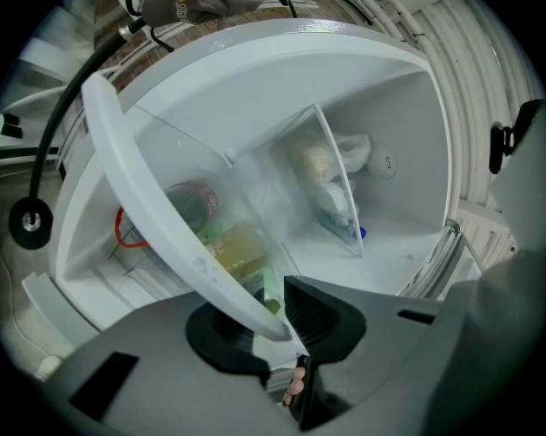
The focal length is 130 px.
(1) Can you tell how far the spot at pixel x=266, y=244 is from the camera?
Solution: ~0.577 m
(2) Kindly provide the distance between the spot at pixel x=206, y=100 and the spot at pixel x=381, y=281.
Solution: ~0.456 m
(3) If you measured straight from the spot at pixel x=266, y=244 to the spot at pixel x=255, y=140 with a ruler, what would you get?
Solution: ~0.420 m
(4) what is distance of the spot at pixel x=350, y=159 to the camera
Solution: ~0.332 m
